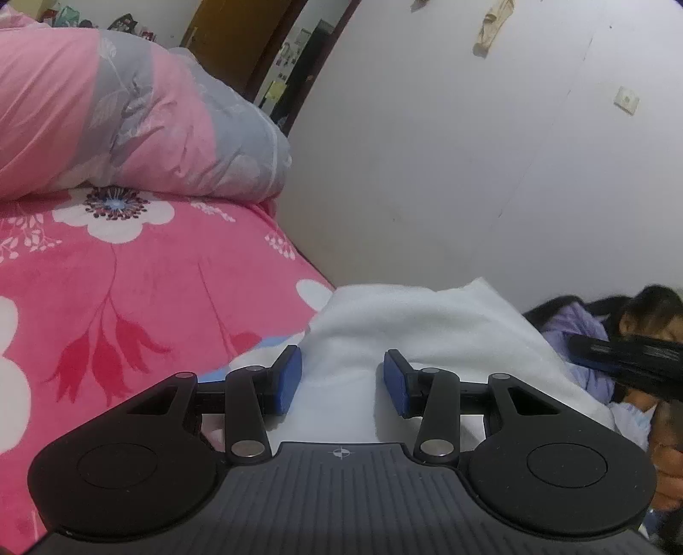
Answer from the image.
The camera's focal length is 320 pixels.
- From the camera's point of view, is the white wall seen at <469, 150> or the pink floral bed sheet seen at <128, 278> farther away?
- the white wall
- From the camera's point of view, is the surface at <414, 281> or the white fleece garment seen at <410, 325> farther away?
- the surface at <414, 281>
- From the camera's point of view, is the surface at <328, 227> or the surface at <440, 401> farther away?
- the surface at <328, 227>
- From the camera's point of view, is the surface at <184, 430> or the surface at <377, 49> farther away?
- the surface at <377, 49>
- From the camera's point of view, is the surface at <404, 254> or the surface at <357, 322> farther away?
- the surface at <404, 254>
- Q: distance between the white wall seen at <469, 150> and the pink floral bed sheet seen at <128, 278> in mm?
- 1031 mm
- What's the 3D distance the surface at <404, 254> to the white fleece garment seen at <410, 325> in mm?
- 1034 mm
